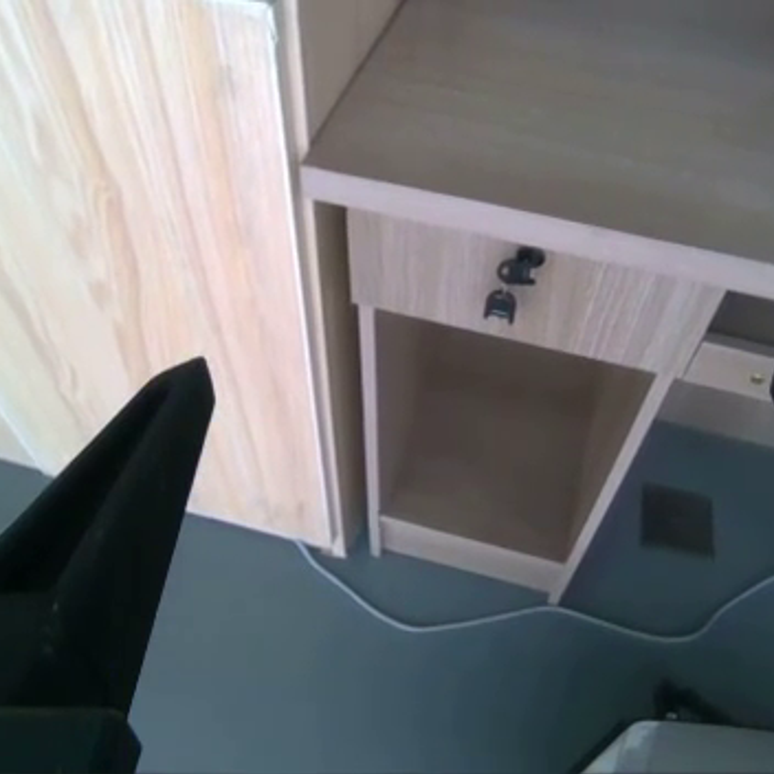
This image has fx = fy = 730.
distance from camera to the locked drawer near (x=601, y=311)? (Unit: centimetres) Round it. 55 cm
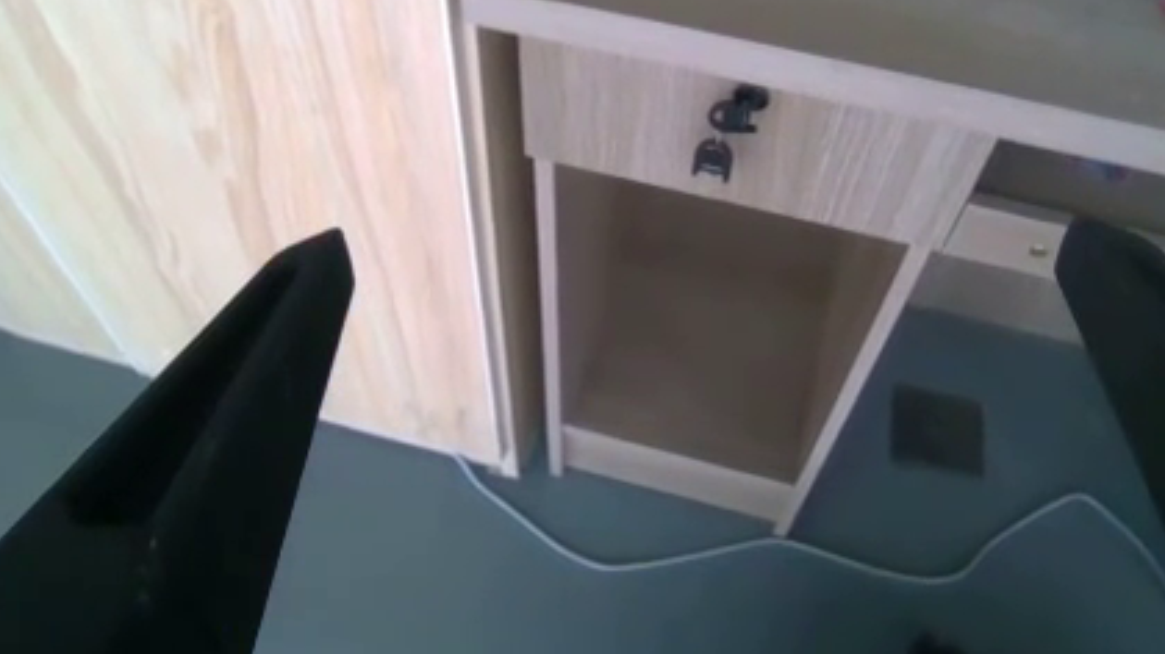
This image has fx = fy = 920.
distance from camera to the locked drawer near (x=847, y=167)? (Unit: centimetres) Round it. 55 cm
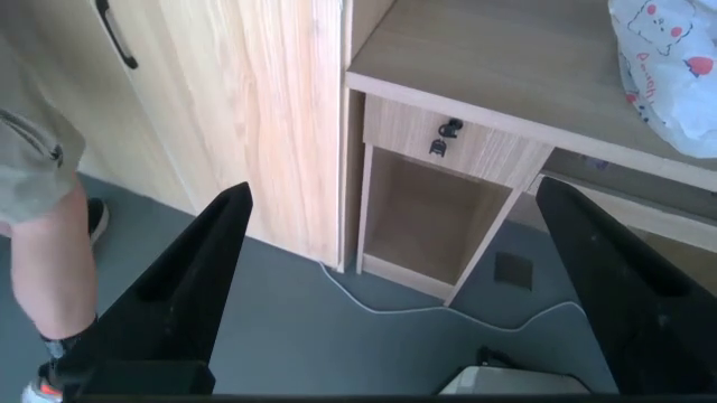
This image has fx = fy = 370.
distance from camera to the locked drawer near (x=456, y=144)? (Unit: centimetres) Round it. 56 cm
